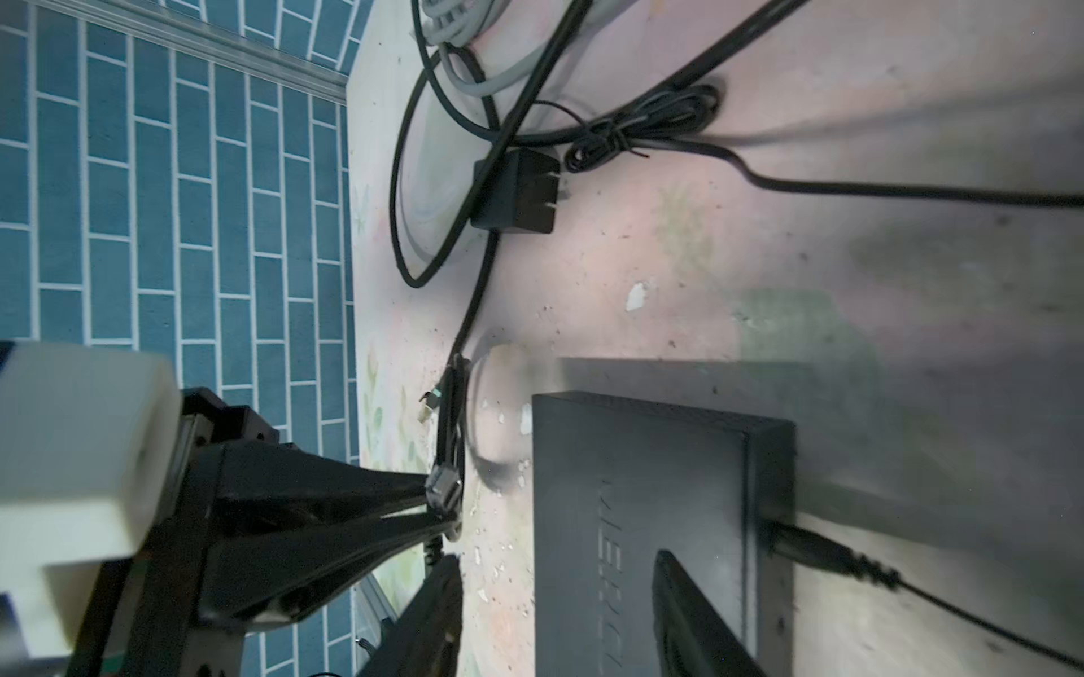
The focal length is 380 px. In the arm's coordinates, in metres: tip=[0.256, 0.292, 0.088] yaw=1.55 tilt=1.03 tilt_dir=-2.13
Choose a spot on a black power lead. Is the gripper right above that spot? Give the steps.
Black power lead: at (796, 544)
Where the gripper would land: (665, 523)
Gap right in the image ≈ 0.033 m
Gap up in the image ≈ 0.004 m
Image right, in the arm's axes = (cos(yaw), sin(yaw)) = (cos(1.55), sin(1.55)) = (0.021, 1.000)
Image up, in the arm's axes = (-sin(yaw), cos(yaw)) = (-1.000, 0.021)
Move = gap right · image right + gap up · image up = 0.033 · (0.021, 1.000) + 0.004 · (-1.000, 0.021) = (-0.003, 0.033) m
Goal = tip + move = (0.256, 0.292) + (-0.003, 0.033) = (0.253, 0.325) m
Length of the move = √((-0.003)² + 0.033²) = 0.033 m
Lined up (within 0.02 m)? 0.033 ≥ 0.02, so no
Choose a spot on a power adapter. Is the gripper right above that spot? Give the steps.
Power adapter: at (517, 203)
Where the gripper would land: (665, 523)
Gap right in the image ≈ -0.082 m
Gap up in the image ≈ 0.117 m
Image right, in the arm's axes = (cos(yaw), sin(yaw)) = (cos(1.55), sin(1.55)) = (0.021, 1.000)
Image up, in the arm's axes = (-sin(yaw), cos(yaw)) = (-1.000, 0.021)
Move = gap right · image right + gap up · image up = -0.082 · (0.021, 1.000) + 0.117 · (-1.000, 0.021) = (-0.119, -0.080) m
Goal = tip + move = (0.256, 0.292) + (-0.119, -0.080) = (0.137, 0.212) m
Length of the move = √((-0.119)² + (-0.080)²) = 0.143 m
Lined up (within 0.02 m)? 0.143 ≥ 0.02, so no
